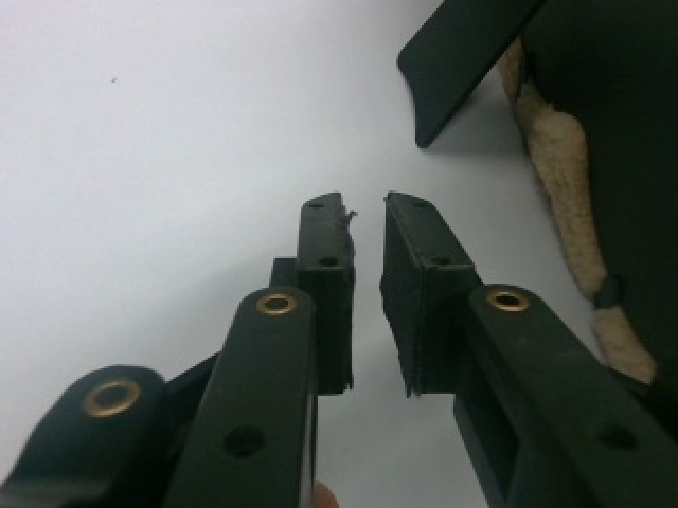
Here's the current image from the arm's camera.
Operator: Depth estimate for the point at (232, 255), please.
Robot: Close to 14.8 centimetres.
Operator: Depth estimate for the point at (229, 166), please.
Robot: Close to 16.4 centimetres.
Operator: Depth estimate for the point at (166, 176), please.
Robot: Close to 15.9 centimetres.
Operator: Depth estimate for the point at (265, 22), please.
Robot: Close to 20.4 centimetres.
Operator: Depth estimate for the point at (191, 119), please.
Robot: Close to 17.3 centimetres.
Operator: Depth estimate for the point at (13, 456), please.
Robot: Close to 11.5 centimetres.
